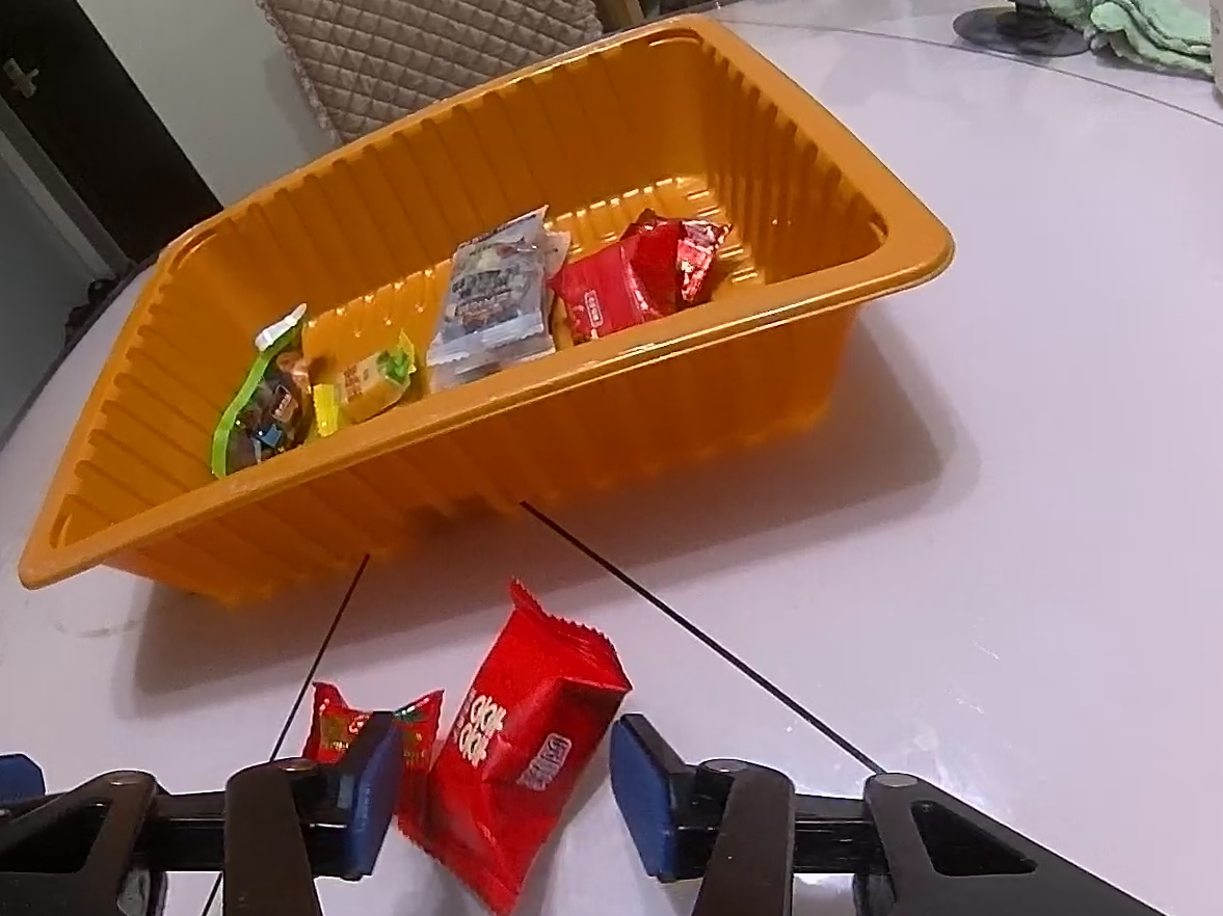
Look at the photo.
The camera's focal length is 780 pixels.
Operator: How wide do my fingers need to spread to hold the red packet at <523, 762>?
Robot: around 31 mm
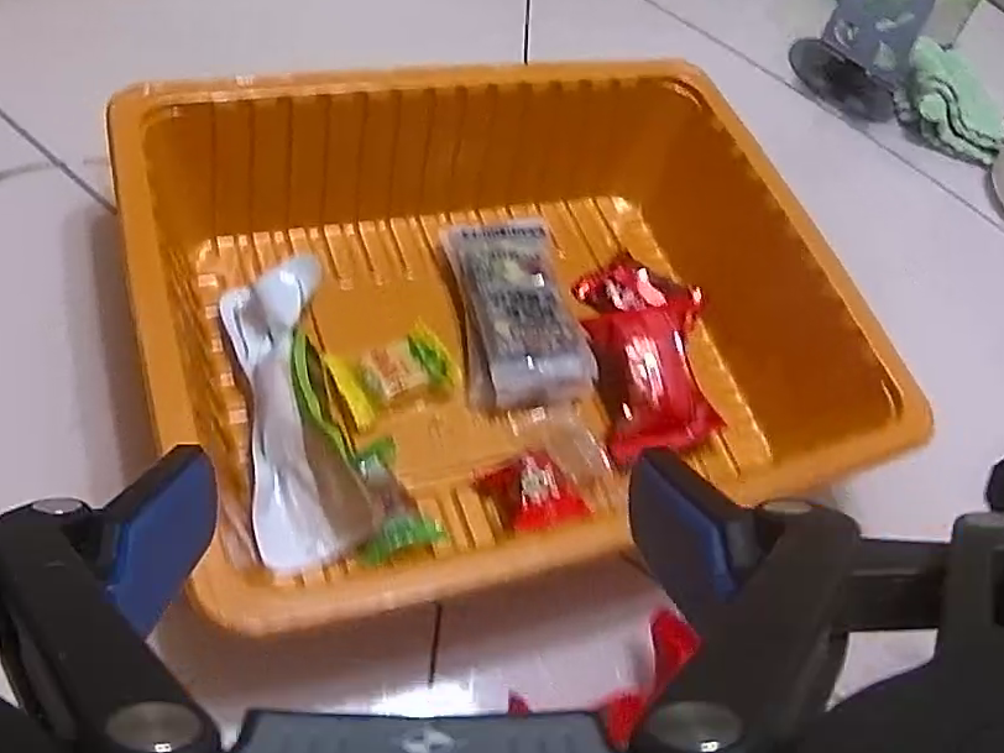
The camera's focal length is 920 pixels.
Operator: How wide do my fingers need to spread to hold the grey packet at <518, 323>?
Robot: around 44 mm
